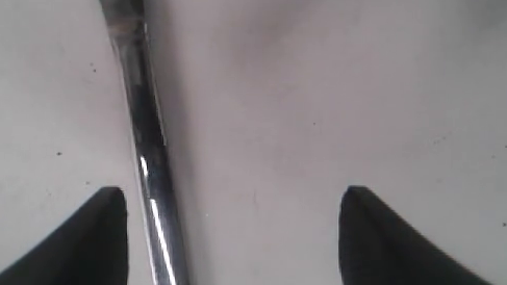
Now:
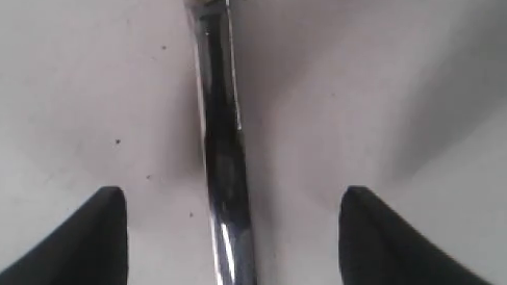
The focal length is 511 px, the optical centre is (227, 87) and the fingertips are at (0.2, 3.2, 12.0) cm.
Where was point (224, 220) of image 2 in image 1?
[156, 218]
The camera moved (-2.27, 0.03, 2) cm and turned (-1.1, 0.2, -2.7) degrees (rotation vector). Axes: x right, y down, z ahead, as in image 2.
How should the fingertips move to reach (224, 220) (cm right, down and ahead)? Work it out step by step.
Same point in image 1: (156, 218)
Lens distortion: small
Without the rotation = (156, 218) rotated by (1.1, -0.2, 2.7) degrees = (149, 204)
Shift in x = 149 - 224 = -75 px
Pixels from centre = 149 - 227 = -78 px
Depth = (focal length * move right - pixels from centre * move ahead) / shift = (511 * (-2.27) - (-78) * 2) / (-75) = (-1159.97 - (-156)) / (-75) = -1003.97 / (-75) = 13.4 cm
Right of the camera = (x - centre x) * depth / focal length = (224 - 227) * 13.4 / 511 = -0.1 cm
Down from the camera = (y - centre y) * depth / focal length = (220 - 87) * 13.4 / 511 = 3.5 cm
Offset = (right, down, depth) - fingertips = (-0.1, 3.5, 13.4) - (0.2, 3.2, 12.0) = (-0.3, 0.3, 1.4) cm
Between the fingers? maybe
